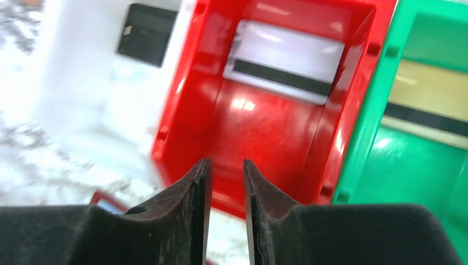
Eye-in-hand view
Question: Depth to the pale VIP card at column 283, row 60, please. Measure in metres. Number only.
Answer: 0.206

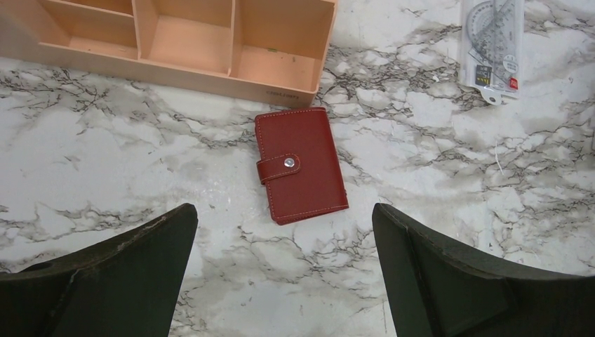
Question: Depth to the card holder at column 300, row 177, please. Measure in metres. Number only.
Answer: 0.292

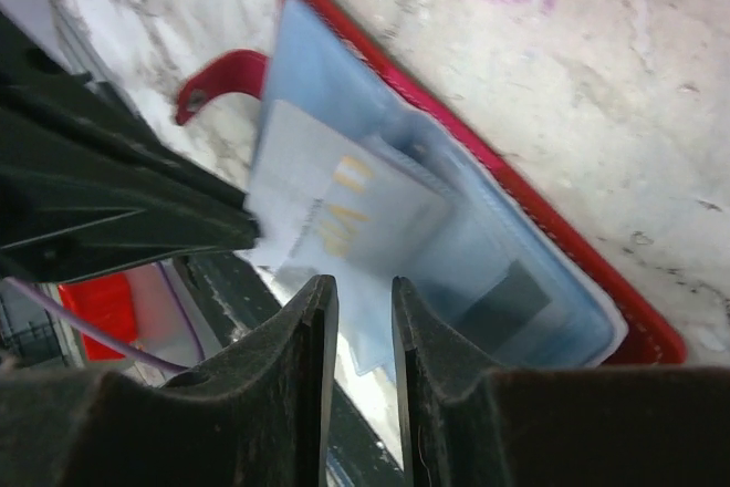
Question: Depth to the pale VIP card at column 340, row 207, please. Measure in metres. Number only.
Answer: 0.147

